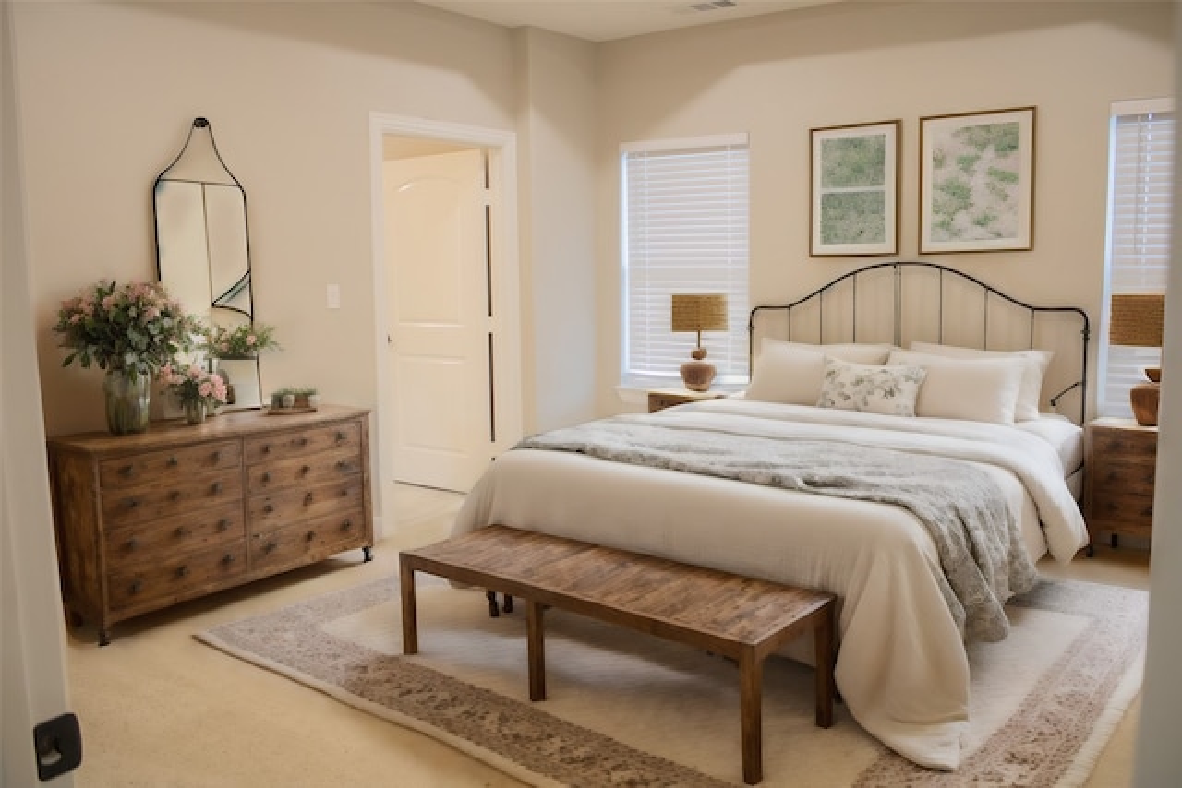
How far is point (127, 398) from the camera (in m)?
3.75
